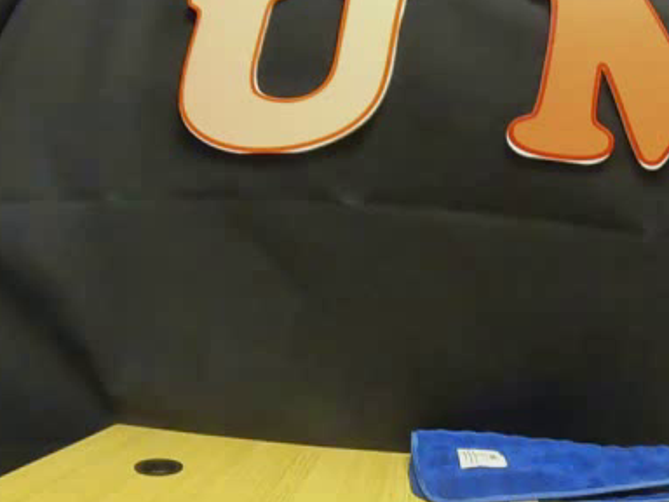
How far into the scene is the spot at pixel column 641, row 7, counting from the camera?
542 mm
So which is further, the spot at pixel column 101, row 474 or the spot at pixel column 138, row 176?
the spot at pixel column 138, row 176
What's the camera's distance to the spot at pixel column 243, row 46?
654 mm
